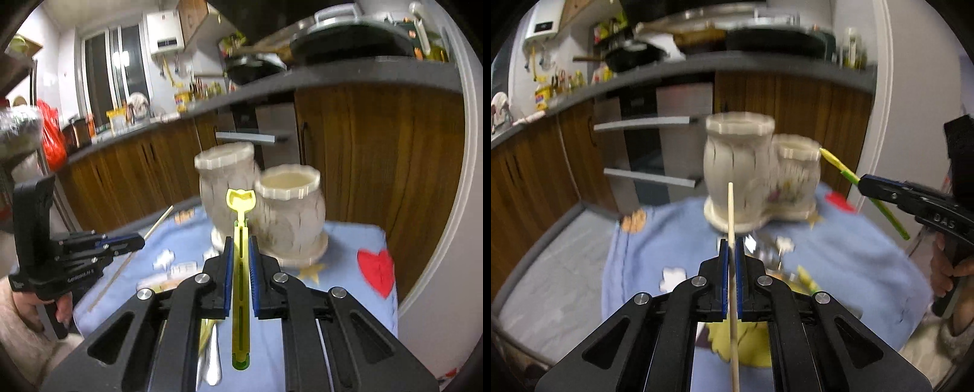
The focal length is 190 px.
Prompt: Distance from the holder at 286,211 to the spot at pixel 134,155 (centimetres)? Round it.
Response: Best guess: 132 cm.

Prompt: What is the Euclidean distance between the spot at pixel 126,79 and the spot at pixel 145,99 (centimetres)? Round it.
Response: About 49 cm apart.

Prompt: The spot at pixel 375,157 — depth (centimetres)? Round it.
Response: Somewhere near 30 cm.

